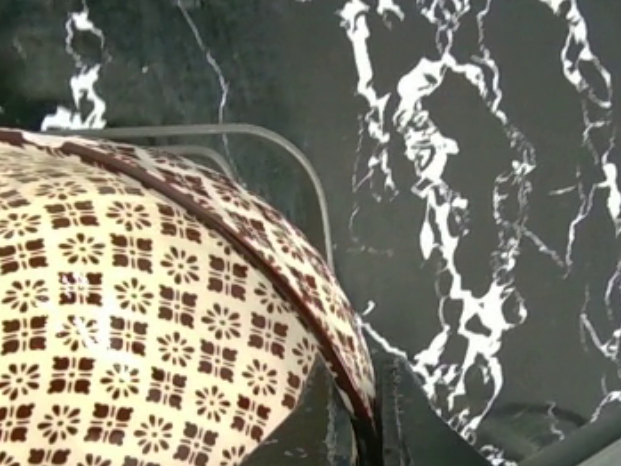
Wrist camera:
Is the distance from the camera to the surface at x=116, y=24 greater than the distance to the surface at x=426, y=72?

nope

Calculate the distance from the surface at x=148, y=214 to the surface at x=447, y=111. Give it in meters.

0.18 m

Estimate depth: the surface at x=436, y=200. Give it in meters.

0.31 m

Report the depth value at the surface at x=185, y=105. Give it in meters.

0.26 m

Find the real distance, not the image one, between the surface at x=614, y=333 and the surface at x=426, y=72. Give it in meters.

0.19 m

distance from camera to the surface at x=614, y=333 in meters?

0.37 m

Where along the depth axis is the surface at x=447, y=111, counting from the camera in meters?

0.30 m

